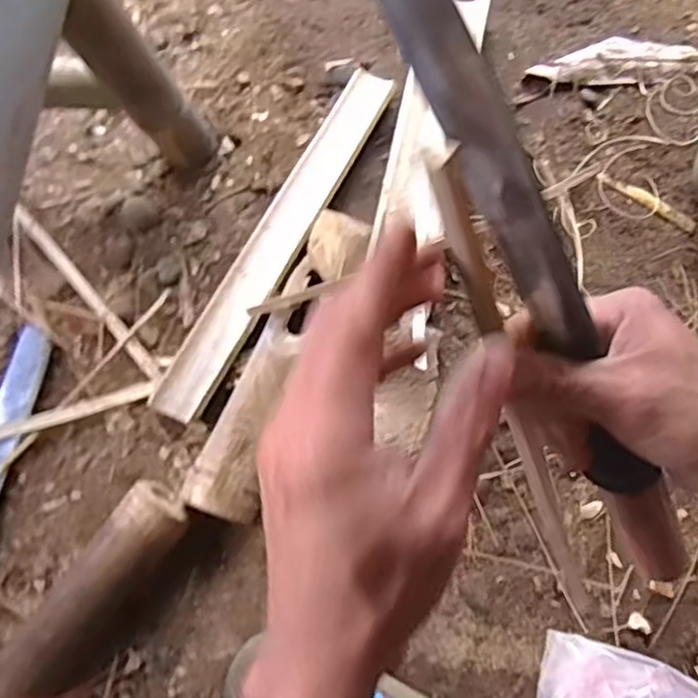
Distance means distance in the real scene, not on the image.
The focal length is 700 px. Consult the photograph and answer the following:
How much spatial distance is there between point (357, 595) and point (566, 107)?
0.721 metres

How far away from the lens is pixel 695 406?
0.259 meters

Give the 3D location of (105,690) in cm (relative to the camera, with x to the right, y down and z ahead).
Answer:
(-20.3, 30.1, 73.3)

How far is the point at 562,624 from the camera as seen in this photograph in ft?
2.149

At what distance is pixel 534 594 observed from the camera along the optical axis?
665 mm

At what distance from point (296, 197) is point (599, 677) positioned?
0.557 meters

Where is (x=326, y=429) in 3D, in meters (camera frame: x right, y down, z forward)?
(-0.004, 0.023, 0.226)

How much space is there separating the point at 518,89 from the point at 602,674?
63.4 centimetres

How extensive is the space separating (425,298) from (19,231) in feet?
2.214

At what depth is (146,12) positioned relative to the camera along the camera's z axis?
0.904 m

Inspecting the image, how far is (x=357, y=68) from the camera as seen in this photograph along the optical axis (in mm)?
828

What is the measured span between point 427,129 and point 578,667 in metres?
0.559

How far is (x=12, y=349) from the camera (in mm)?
827

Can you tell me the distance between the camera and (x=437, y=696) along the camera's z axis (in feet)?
2.162

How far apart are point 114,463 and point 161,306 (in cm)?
16.5

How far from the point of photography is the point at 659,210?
731mm

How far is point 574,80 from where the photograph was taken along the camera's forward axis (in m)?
0.788

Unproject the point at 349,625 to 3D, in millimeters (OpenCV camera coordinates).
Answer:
(4, 84, 232)
